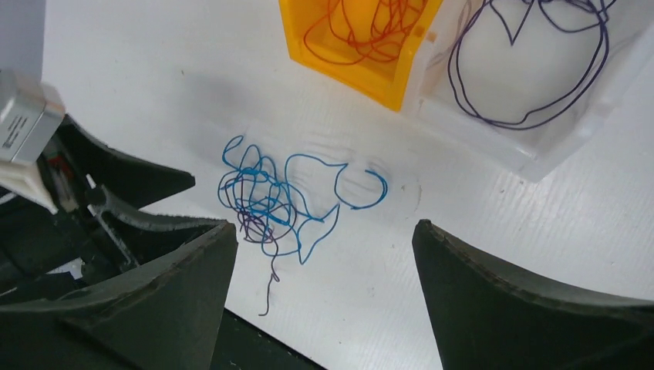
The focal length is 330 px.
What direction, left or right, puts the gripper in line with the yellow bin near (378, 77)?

right

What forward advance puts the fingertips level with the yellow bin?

16.4cm

